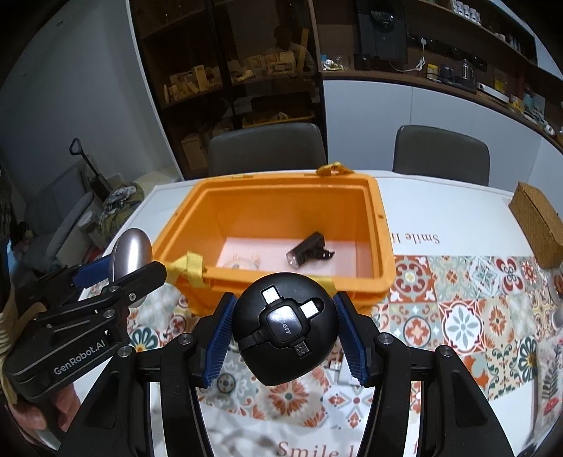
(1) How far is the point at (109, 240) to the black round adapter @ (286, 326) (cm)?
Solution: 149
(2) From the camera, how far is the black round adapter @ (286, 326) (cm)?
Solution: 9
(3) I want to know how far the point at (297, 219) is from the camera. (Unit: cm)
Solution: 37
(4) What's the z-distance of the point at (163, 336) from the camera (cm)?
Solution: 32
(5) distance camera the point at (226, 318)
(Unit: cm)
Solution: 9
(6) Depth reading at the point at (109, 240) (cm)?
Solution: 106
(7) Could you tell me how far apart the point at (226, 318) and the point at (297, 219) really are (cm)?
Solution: 29
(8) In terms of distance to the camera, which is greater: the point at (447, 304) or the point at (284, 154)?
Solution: point at (284, 154)
